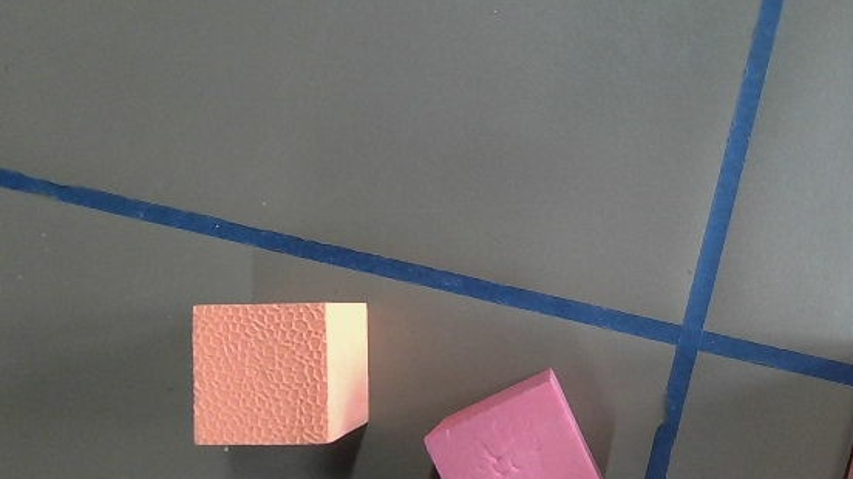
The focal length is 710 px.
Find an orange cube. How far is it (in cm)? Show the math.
Position in the image: (280, 373)
Endpoints: (193, 374), (368, 374)
Apparent span = 368 - 193 = 175 px
Physical span ≈ 8.0 cm
Depth = focal length · physical span / apparent span = 710 · 8.0 / 175 = 32.5 cm
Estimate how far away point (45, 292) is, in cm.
37.6
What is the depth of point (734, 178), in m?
0.345
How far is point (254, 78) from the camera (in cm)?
36.5
